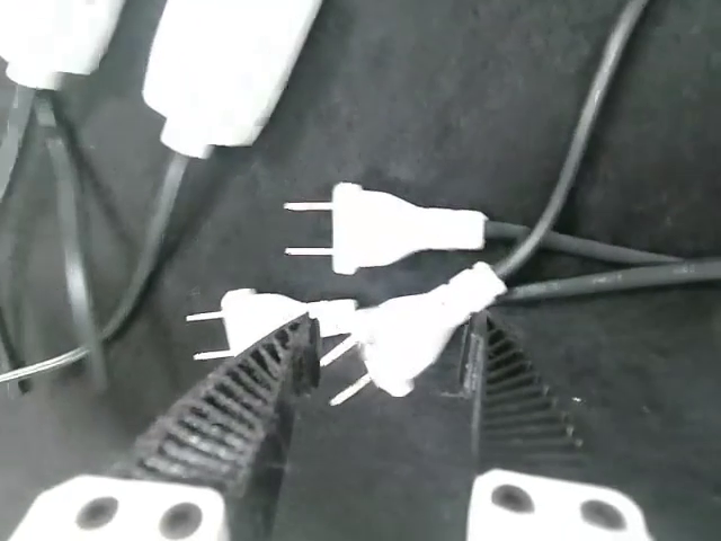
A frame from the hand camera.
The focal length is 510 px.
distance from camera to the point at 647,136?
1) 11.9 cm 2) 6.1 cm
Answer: 1
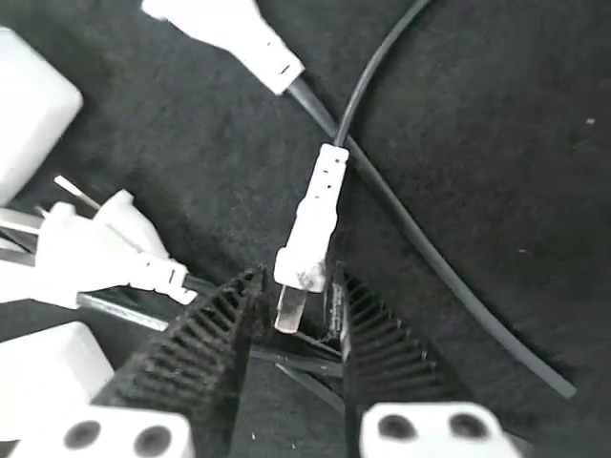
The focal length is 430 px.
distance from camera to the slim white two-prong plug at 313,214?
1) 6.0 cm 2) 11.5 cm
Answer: 2
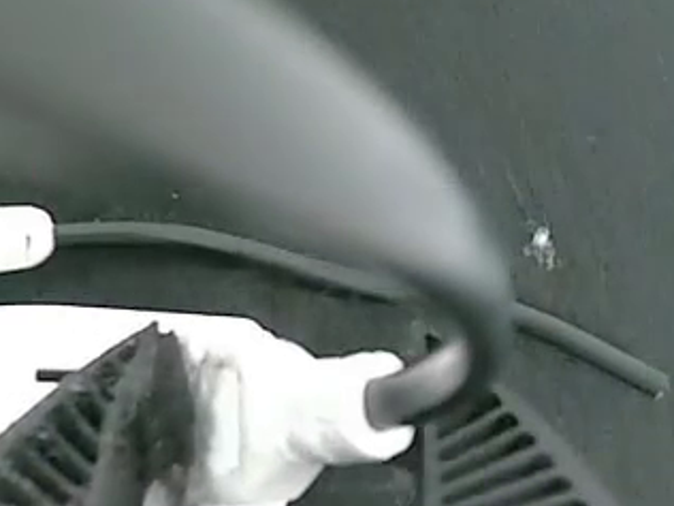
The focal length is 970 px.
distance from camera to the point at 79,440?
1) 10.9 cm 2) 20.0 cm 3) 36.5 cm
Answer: 1
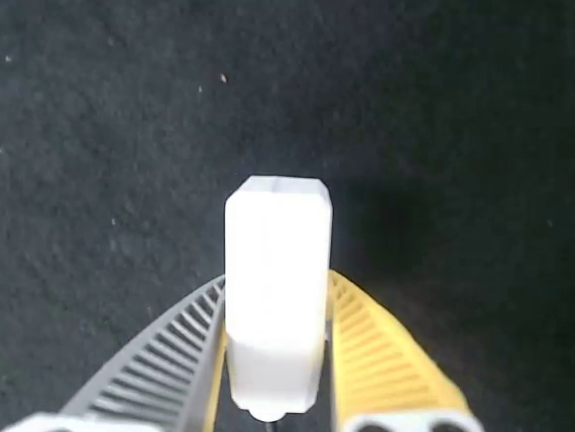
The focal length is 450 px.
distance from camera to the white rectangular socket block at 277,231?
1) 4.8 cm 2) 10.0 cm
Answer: 2
